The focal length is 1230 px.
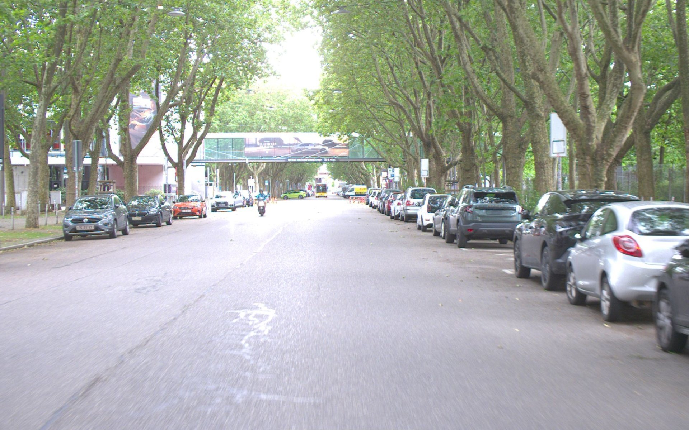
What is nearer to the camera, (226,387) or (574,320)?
(226,387)

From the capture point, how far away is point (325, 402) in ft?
29.8

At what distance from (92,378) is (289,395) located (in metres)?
1.83

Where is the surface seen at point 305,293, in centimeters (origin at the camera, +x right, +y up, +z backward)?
(-57, -127, -1896)

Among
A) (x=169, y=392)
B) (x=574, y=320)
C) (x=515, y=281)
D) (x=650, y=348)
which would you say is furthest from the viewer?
(x=515, y=281)

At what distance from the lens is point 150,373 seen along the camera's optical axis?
34.4ft

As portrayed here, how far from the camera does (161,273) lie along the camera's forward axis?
23.2 meters

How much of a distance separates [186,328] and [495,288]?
791 cm

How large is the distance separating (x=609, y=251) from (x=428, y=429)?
27.0ft

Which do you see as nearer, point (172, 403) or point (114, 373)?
point (172, 403)

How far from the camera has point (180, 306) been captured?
16.4 m

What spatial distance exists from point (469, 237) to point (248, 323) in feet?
63.1

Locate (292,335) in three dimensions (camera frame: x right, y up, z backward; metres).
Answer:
(-0.54, -1.35, -13.37)

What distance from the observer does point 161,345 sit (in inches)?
484

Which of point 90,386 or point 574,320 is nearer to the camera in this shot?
point 90,386

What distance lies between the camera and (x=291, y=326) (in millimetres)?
14195

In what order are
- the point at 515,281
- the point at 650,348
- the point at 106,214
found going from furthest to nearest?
the point at 106,214
the point at 515,281
the point at 650,348

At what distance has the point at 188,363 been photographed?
11.1 m

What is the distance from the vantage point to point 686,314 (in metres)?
11.9

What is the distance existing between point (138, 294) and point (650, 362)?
8.96m

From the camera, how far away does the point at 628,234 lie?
15.4m

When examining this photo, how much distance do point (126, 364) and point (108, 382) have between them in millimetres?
1031

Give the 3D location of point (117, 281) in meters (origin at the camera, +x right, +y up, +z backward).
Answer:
(-3.88, -1.22, -21.22)
